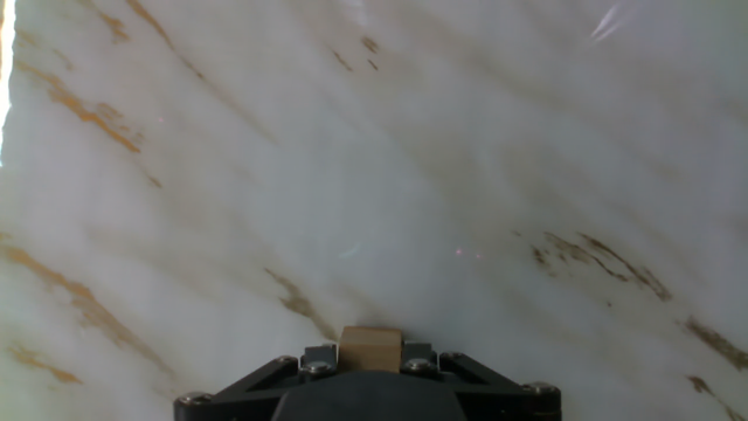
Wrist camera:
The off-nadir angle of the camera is 5 deg.
